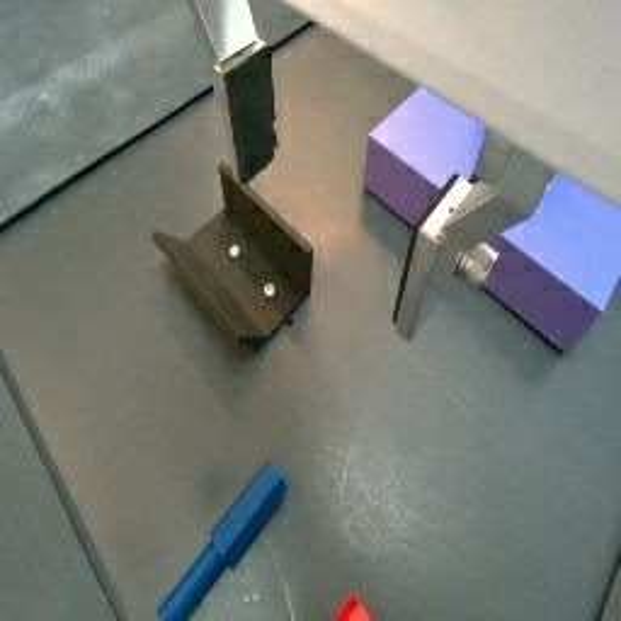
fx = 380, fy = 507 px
the point at <428, 408> depth (from camera): 31.1 centimetres
the point at <117, 268> depth (from camera): 37.1 centimetres
the point at <178, 396> depth (from camera): 31.3 centimetres
the point at <309, 304> depth (from camera): 35.4 centimetres
